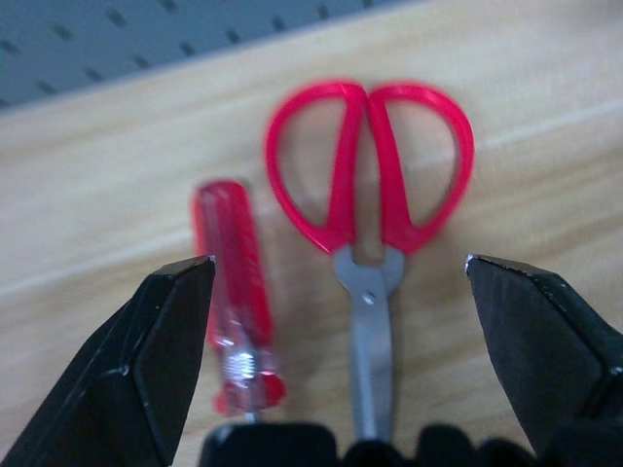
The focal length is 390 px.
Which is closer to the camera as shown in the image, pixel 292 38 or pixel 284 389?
pixel 284 389

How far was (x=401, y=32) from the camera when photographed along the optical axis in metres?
0.195

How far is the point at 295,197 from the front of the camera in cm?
16.5

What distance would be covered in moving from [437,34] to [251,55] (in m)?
0.095

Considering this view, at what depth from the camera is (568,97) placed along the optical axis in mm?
173

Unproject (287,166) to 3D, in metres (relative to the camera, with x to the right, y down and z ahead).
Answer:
(-0.010, -0.031, 0.171)

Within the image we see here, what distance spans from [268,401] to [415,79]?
156mm

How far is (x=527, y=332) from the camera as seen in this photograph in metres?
0.078

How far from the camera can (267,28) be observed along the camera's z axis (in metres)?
0.196

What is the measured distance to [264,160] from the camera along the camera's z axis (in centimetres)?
17.3

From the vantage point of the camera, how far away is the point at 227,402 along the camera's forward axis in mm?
123

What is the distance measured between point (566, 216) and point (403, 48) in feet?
0.362

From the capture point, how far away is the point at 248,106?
0.605 feet

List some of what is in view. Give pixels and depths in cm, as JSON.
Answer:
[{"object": "red-handled scissors", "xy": [392, 185], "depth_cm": 15.6}, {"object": "screwdriver", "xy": [232, 282], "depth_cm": 13.6}]

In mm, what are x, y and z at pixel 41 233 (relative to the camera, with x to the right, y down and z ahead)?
(-118, -1, 167)

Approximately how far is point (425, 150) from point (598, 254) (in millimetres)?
78

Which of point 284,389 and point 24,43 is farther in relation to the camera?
point 24,43

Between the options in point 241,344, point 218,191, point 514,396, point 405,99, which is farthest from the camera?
point 405,99
